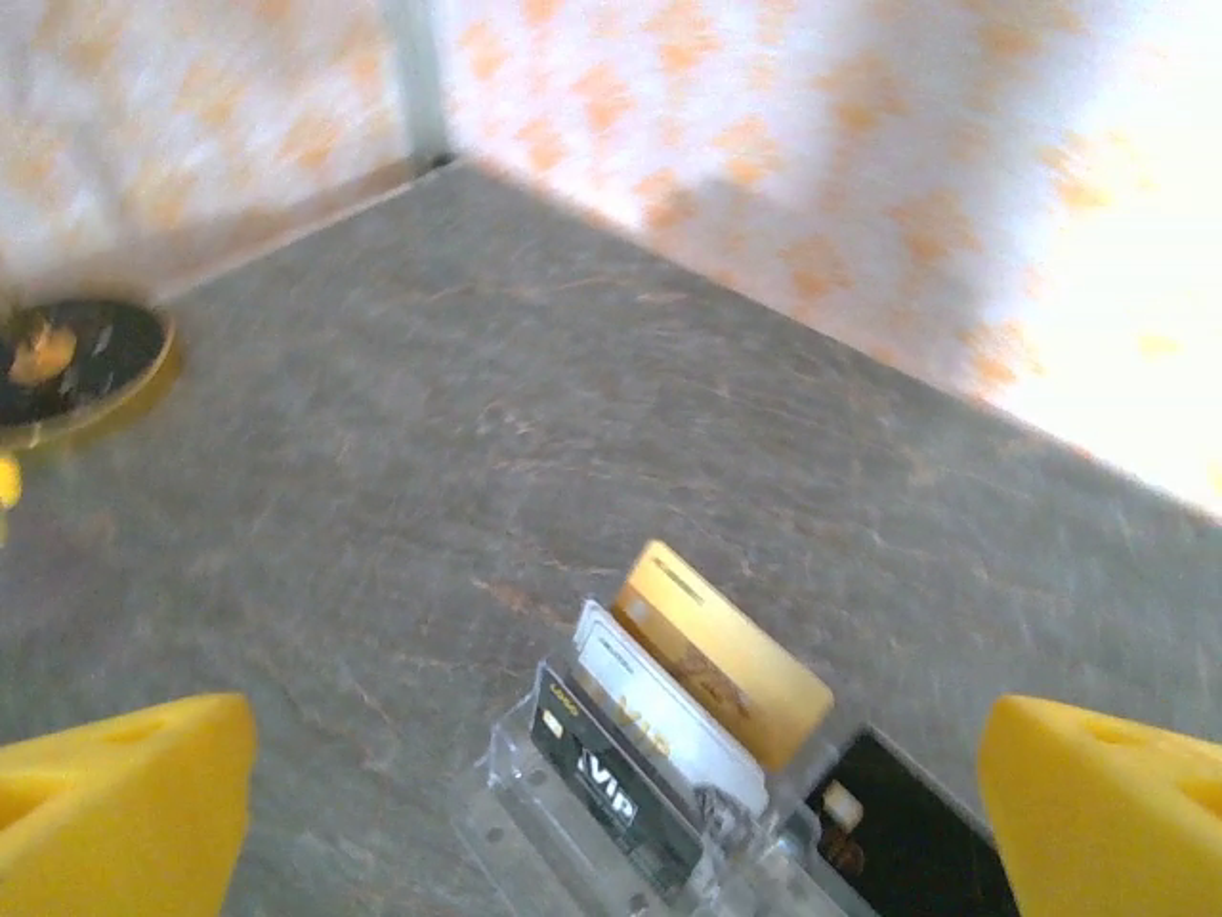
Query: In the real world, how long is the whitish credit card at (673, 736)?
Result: 9.0 cm.
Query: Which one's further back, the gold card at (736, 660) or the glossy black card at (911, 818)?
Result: The gold card.
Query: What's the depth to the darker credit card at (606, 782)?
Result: 27.9 cm.
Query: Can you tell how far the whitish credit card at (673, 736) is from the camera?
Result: 25.7 cm.
